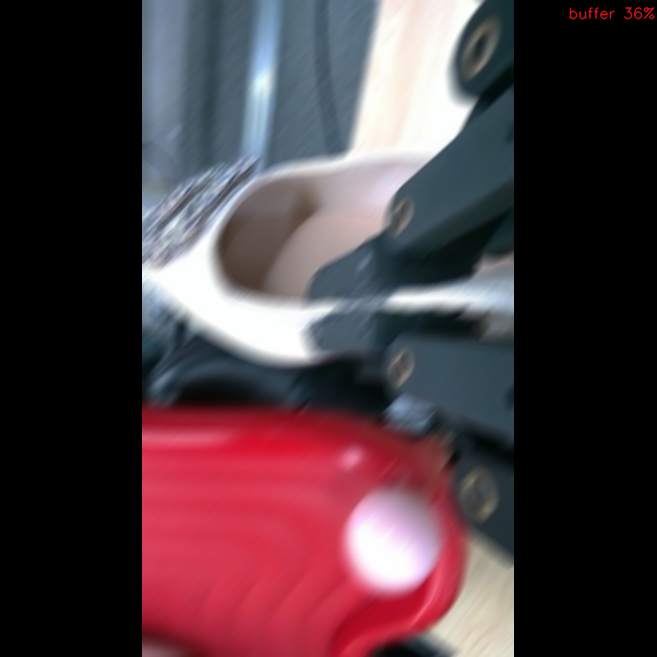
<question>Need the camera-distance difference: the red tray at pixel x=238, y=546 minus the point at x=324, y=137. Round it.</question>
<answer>around -0.98 m</answer>
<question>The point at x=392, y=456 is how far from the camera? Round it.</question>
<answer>around 0.15 m</answer>
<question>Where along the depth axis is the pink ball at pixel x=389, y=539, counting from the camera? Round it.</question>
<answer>around 0.13 m</answer>
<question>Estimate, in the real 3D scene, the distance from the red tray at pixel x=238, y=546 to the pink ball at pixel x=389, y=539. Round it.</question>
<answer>around 0.09 m</answer>
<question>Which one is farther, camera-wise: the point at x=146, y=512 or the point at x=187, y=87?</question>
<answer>the point at x=187, y=87</answer>
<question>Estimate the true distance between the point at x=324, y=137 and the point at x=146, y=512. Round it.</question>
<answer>around 1.19 m</answer>
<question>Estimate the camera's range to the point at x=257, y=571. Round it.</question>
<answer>around 0.19 m</answer>
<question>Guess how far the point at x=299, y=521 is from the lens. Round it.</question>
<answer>around 0.18 m</answer>
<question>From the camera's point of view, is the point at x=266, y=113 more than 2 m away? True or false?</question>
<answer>false</answer>
